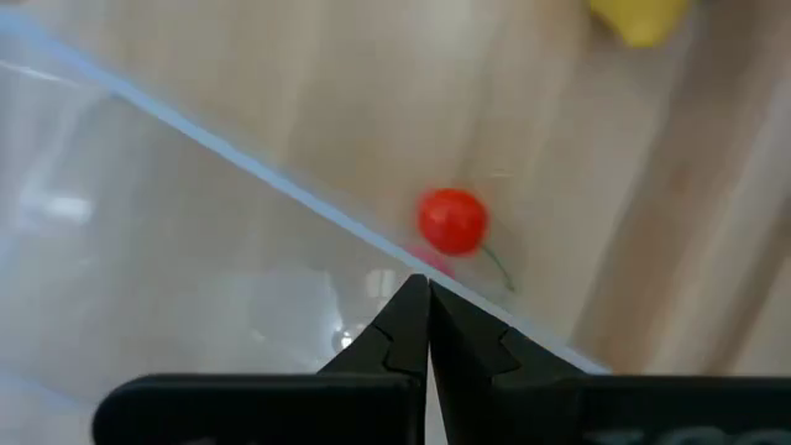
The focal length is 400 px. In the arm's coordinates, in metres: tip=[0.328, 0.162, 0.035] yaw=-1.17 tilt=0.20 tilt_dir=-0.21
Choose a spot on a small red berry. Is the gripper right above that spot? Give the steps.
Small red berry: pixel (454, 220)
Where the gripper would land: (413, 256)
Error right in the picture ≈ 0.015 m
Error up in the picture ≈ 0.014 m
Picture right, in the arm's axes = (cos(yaw), sin(yaw)) = (cos(-1.17), sin(-1.17)) = (0.390, -0.921)
Picture up, in the arm's axes = (-sin(yaw), cos(yaw)) = (0.921, 0.390)
Move = error right · picture right + error up · picture up = 0.015 · (0.390, -0.921) + 0.014 · (0.921, 0.390) = (0.019, -0.008) m
Target = tip + move = (0.328, 0.162) + (0.019, -0.008) = (0.347, 0.154) m
Length of the move = √(0.019² + (-0.008)²) = 0.021 m
Lined up (within 0.02 m)? 0.021 ≥ 0.02, so no
